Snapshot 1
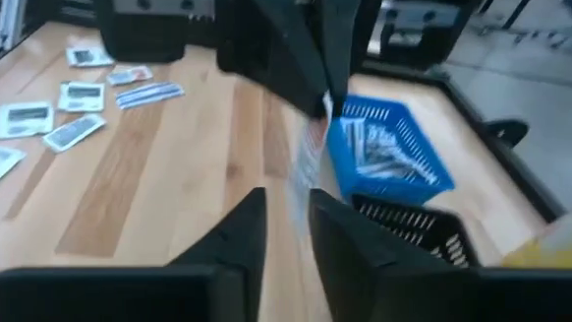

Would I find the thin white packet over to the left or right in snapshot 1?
left
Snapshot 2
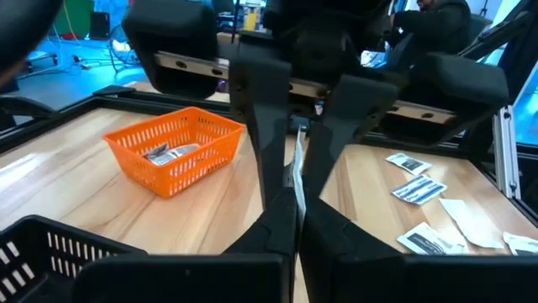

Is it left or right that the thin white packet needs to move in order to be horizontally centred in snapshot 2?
left
